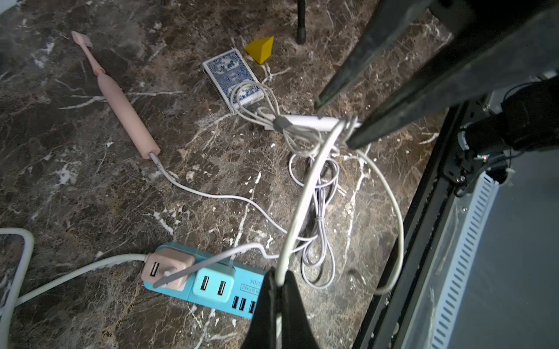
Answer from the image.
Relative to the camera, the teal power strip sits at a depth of 24.4cm.
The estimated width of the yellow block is 4.7cm.
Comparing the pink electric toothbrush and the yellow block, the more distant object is the yellow block.
